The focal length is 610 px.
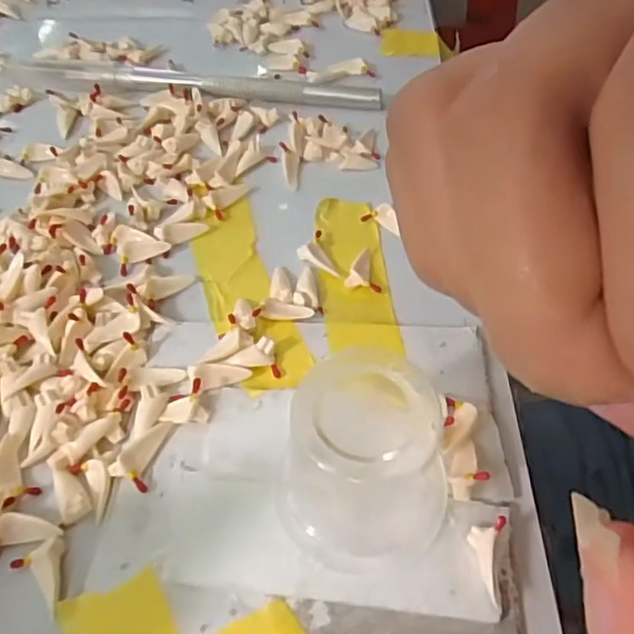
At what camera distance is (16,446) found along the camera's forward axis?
0.154 m

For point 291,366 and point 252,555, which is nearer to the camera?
point 252,555

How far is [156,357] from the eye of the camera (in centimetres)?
16.7

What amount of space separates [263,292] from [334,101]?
92 millimetres

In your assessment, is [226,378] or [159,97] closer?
[226,378]

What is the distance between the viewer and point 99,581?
136 millimetres

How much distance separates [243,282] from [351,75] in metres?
0.111

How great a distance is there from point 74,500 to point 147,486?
0.016 metres

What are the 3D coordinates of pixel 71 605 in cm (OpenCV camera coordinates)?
(-5.0, 5.9, 13.3)

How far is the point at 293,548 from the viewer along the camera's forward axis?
13.2 centimetres

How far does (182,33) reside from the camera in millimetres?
268

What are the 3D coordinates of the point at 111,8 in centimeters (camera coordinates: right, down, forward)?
(-9.5, -14.6, 28.3)

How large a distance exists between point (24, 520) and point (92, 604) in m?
0.024

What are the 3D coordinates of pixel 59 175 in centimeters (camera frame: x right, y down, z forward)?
(-8.7, -4.9, 21.0)

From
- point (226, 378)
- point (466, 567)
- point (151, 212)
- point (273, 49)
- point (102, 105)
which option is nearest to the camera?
point (466, 567)

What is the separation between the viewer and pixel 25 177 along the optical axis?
21.5 centimetres

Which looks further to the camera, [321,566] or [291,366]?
[291,366]

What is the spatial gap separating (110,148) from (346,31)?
0.389 feet

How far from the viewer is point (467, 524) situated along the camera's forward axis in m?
0.135

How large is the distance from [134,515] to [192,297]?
64 mm

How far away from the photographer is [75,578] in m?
0.137

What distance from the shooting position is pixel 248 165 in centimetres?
21.2

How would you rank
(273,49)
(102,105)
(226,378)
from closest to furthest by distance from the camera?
(226,378) < (102,105) < (273,49)
